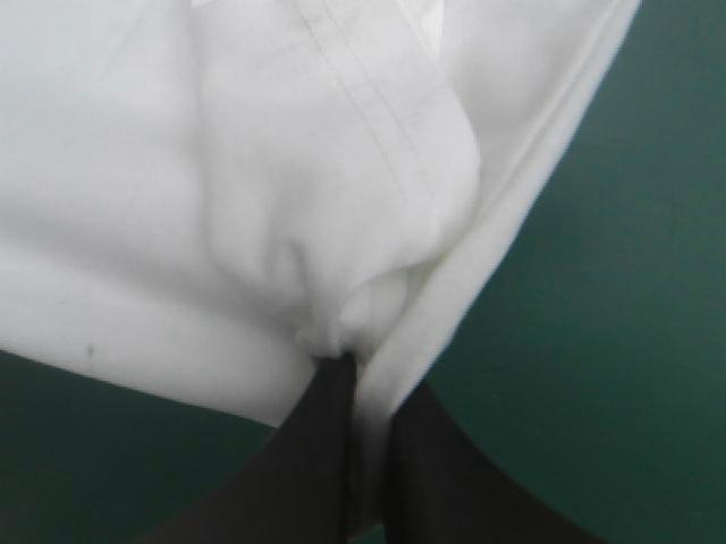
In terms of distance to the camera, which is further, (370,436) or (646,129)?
(646,129)

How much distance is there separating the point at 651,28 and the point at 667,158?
0.127 feet

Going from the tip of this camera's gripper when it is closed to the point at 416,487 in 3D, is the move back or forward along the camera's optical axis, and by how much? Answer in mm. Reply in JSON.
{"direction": "back", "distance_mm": 50}

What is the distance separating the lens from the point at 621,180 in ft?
0.585

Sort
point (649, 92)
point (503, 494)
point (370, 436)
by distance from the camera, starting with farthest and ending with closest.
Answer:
point (649, 92) > point (370, 436) > point (503, 494)

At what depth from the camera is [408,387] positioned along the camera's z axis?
10.1 cm

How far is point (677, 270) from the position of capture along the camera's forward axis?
183 millimetres

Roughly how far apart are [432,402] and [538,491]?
0.143 metres

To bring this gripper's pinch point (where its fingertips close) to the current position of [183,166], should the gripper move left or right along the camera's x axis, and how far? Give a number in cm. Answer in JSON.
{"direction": "left", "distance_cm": 4.5}

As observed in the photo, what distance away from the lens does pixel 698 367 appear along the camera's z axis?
0.625 ft

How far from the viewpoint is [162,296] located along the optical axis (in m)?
0.143

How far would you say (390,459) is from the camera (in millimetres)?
93

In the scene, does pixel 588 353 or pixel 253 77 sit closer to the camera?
pixel 253 77

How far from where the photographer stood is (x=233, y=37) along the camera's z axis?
134mm

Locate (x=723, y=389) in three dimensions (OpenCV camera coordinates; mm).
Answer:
(122, 49, 191)

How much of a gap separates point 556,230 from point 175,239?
12.0 centimetres

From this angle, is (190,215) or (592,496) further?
(592,496)

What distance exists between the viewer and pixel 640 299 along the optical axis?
187 millimetres

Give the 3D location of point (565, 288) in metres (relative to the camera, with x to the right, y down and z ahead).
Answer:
(0.069, 0.014, 0.190)

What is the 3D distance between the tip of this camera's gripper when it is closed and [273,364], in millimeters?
31

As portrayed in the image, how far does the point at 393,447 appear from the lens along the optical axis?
0.294ft

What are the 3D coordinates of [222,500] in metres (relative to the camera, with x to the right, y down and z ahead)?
(-0.017, 0.030, 0.067)

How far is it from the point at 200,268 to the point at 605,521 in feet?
0.578

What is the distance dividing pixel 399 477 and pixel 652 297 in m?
0.139

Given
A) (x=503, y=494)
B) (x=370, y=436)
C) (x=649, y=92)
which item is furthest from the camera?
(x=649, y=92)

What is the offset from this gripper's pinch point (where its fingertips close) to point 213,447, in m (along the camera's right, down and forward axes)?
(-0.059, 0.046, 0.096)

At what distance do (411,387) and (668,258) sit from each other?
0.124 m
